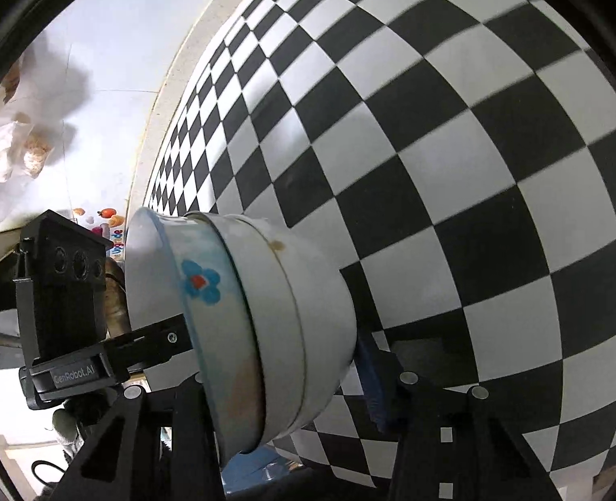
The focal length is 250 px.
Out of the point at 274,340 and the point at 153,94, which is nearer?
the point at 274,340

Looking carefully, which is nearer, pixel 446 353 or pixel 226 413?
pixel 226 413

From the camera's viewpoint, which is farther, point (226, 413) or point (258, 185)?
point (258, 185)

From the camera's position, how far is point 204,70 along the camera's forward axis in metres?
0.263

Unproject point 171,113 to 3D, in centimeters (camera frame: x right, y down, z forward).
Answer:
(-25.0, -25.8, 35.9)

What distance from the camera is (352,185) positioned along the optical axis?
4.83 inches

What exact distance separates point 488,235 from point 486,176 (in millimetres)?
24

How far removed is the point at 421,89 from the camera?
0.089m

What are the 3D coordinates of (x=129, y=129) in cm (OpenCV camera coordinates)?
(-34.6, -24.4, 35.1)

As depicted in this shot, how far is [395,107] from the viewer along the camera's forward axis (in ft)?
0.329

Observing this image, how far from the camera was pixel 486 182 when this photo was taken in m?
0.077

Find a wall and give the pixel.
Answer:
[105, 72]

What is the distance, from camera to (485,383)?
0.076 m

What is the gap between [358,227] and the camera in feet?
0.400

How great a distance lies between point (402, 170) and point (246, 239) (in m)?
0.073

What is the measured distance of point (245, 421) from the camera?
0.217ft

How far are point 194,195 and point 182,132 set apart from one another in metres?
0.134

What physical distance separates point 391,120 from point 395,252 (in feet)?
0.209
